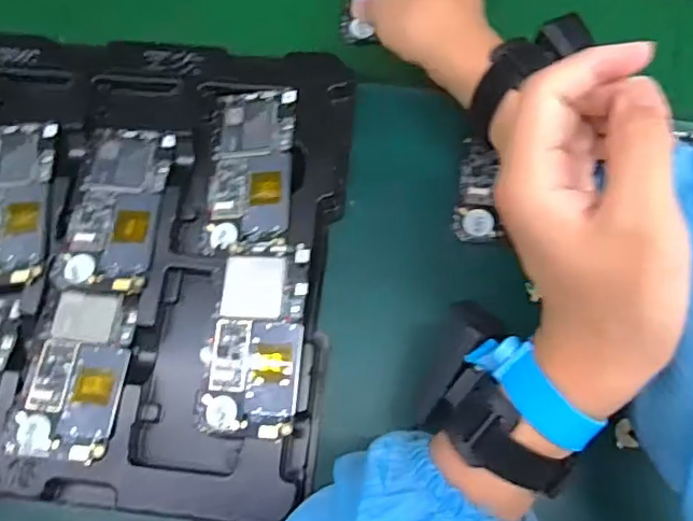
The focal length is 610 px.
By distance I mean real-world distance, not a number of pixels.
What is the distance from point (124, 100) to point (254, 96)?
10.8cm

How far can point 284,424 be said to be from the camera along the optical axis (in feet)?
1.242

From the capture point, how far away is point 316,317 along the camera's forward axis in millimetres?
423

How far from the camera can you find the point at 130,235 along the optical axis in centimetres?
42.5

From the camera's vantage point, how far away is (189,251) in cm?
43.4

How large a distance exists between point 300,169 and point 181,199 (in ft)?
0.293

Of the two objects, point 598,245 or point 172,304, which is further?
point 172,304

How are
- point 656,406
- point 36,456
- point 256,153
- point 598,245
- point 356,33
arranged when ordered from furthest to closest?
point 356,33 > point 256,153 > point 36,456 > point 656,406 > point 598,245

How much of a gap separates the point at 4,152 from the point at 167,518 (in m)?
0.287

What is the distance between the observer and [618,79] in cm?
26.7

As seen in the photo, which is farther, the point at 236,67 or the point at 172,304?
the point at 236,67

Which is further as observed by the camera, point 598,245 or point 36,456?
point 36,456

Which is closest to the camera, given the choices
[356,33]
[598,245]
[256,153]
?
[598,245]

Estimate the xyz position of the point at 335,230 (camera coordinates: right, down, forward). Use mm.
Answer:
(-8, -21, 443)

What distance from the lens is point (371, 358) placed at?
1.377 feet

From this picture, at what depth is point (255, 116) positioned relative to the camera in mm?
448

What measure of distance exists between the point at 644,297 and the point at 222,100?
1.104 feet

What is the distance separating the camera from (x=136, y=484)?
1.263ft

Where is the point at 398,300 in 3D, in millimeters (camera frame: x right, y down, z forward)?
(36, 28, 428)

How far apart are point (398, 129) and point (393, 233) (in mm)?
79

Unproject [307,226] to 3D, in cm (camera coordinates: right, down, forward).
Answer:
(-2.7, -2.3, 42.0)

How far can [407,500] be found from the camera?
11.59 inches

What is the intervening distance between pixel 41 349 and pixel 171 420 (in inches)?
3.97
